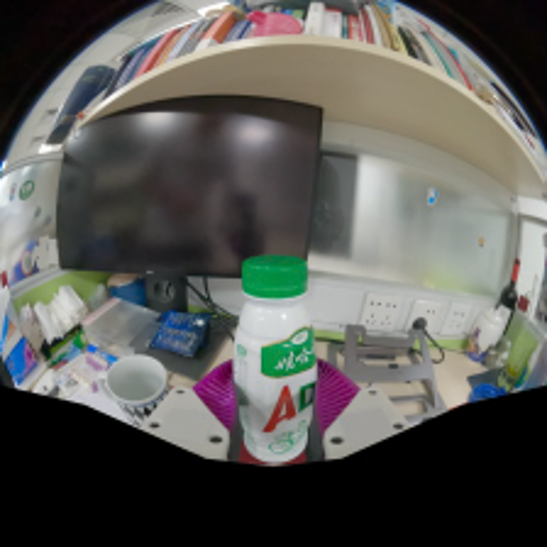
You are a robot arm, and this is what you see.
**Question:** Does the white bottle at x=277, y=362 or the dark monitor at x=191, y=191 sit farther from the camera?
**Answer:** The dark monitor.

**Question:** is point x=135, y=218 behind the white mug at x=137, y=384 depth-wise
**Answer:** Yep.

**Question:** How far does point x=145, y=377 lie from the point of view of this shot?
**Answer:** 0.207 m.

**Question:** Taking point x=216, y=406 as the reference, how far behind it is point x=267, y=211 in depth?
**Answer:** 0.260 m.

**Question:** From this vantage point, how far off is point x=264, y=167?
**Answer:** 0.316 m.

